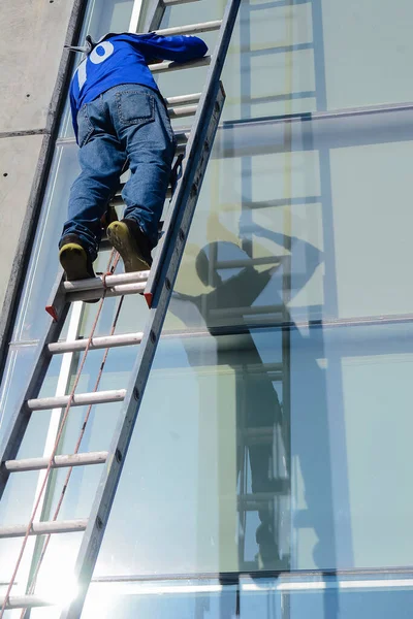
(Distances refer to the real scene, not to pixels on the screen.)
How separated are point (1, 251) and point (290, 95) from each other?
6.32 feet

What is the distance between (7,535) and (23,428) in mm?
713

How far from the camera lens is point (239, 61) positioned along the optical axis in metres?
11.4

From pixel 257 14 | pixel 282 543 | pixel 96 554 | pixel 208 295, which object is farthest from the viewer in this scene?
pixel 257 14

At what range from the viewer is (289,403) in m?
8.73

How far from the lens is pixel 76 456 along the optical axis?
21.1 ft

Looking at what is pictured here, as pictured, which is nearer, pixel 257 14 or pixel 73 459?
pixel 73 459

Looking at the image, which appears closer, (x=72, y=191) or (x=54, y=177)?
(x=72, y=191)

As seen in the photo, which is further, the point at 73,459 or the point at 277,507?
the point at 277,507

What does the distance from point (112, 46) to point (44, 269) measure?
1.74 m

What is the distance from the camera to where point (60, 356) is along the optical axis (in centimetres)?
947

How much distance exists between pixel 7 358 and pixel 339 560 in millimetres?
2524

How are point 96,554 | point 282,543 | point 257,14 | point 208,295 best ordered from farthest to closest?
point 257,14
point 208,295
point 282,543
point 96,554

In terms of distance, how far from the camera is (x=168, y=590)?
7.97 meters

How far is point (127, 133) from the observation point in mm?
8205

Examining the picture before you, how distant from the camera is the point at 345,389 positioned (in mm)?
8805

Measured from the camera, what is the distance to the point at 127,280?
7.38 metres

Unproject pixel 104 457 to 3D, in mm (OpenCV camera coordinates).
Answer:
(-336, 489, 6338)

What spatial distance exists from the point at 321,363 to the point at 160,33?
2001 mm

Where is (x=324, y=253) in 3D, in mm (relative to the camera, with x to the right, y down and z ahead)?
(594, -283, 9649)

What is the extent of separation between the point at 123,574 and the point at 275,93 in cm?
384

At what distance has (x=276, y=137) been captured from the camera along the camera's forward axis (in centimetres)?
1065

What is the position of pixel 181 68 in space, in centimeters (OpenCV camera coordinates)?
(-13, -120, 957)
